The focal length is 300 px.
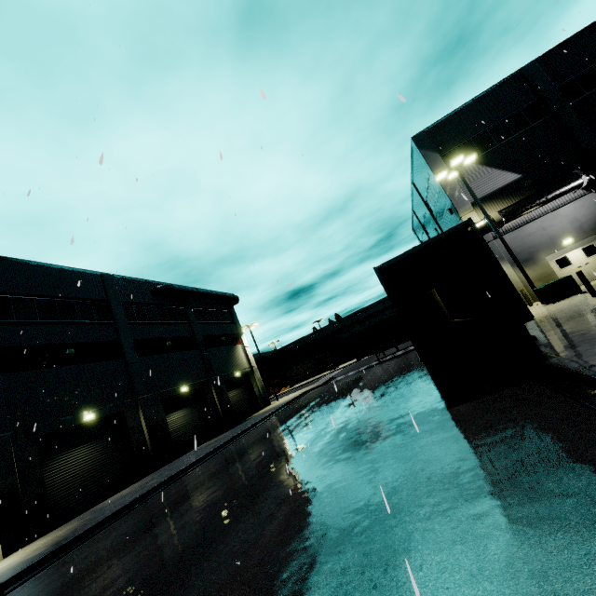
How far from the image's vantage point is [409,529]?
368 cm

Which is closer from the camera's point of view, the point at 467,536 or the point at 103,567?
the point at 467,536

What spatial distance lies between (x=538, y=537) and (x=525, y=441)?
2034 millimetres

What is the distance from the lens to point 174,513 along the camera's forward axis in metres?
8.89

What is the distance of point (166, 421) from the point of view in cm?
2211

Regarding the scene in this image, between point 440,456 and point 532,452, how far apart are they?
4.70ft

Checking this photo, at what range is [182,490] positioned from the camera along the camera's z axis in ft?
38.0

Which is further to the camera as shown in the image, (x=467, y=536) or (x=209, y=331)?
(x=209, y=331)

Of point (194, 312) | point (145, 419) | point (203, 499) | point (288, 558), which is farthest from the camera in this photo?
point (194, 312)

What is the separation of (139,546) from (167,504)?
3277mm

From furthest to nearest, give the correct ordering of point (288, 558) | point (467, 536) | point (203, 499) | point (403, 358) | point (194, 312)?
1. point (194, 312)
2. point (403, 358)
3. point (203, 499)
4. point (288, 558)
5. point (467, 536)

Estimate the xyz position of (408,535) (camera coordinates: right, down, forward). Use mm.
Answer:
(1322, 2851, 3570)

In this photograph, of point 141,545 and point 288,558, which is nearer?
point 288,558

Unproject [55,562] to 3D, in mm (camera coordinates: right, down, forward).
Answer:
(-7600, 8271, 9336)

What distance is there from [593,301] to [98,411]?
2542 cm

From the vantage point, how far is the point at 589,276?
1898 cm

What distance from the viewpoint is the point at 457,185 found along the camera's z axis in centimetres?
2189

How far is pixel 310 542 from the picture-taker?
4328mm

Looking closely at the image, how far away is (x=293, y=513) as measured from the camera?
5469 millimetres

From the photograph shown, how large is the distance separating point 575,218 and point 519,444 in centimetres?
2227

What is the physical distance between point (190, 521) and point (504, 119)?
2900 centimetres

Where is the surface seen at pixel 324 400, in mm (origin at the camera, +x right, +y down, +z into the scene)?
(1734, 6723, 19469)

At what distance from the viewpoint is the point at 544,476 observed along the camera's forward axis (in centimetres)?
355
